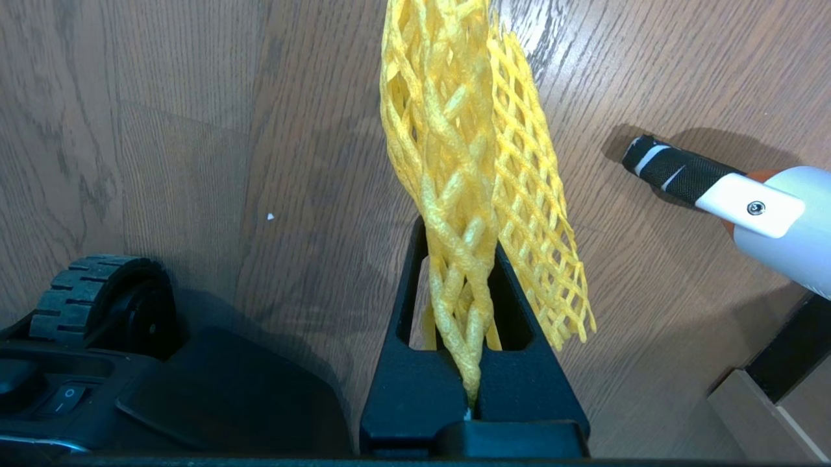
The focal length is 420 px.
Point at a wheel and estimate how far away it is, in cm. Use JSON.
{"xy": [82, 297], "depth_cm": 38.0}
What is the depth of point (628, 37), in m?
0.35
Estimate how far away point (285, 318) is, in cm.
51.0
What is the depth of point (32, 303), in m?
0.52
